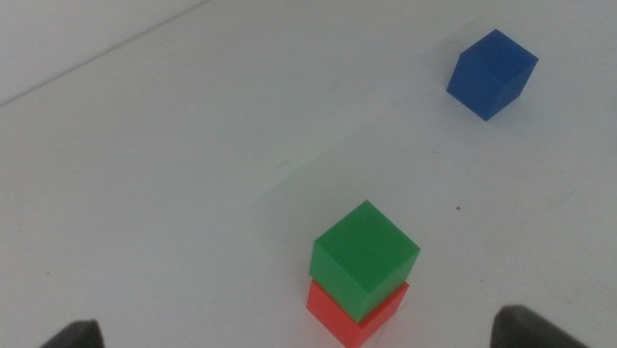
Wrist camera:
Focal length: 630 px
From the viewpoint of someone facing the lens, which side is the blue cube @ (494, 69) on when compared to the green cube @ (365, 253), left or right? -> left
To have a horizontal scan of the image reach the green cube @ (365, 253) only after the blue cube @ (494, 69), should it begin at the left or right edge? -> right
